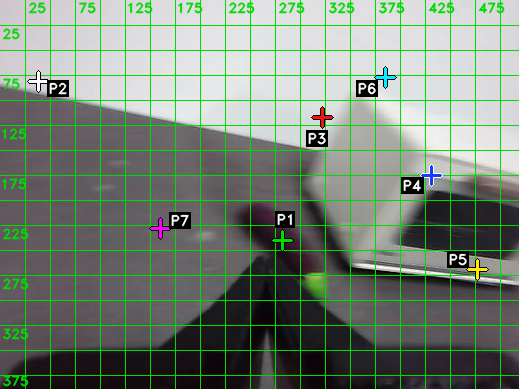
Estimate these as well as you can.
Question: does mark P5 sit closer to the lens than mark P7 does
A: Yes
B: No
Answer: B

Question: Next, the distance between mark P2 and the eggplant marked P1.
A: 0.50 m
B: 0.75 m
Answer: A

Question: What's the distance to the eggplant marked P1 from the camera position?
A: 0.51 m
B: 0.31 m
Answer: A

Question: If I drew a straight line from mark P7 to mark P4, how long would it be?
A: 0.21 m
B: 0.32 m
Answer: B

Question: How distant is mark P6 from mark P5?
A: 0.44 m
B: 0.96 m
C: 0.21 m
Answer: A

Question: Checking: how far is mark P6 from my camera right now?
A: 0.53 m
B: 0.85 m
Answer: B

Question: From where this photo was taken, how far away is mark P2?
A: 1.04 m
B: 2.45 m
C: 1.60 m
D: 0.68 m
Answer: D

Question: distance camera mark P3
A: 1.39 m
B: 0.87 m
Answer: B

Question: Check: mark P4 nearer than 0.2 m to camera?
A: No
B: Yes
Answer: A

